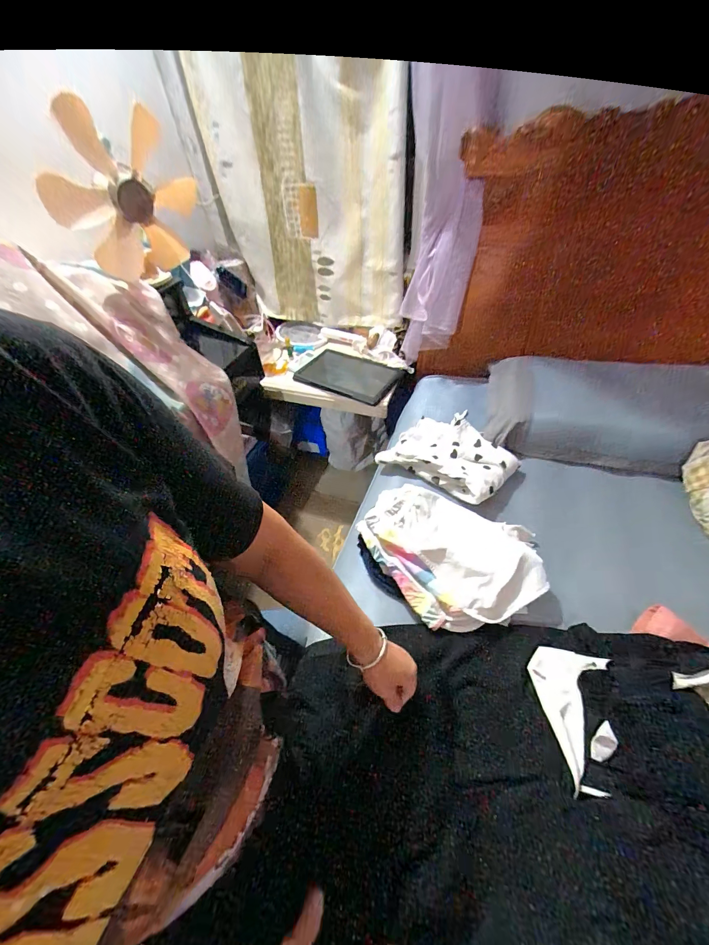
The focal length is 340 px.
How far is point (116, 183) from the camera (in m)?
0.721
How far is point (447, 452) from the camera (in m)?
0.860
